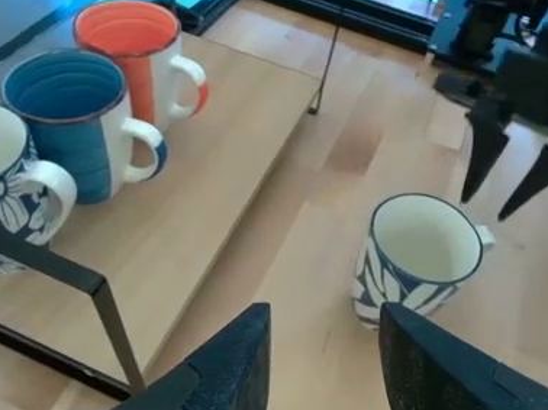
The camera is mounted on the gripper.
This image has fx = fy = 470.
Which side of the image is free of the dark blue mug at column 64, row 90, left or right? right
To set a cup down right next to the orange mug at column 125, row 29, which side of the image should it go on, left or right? left
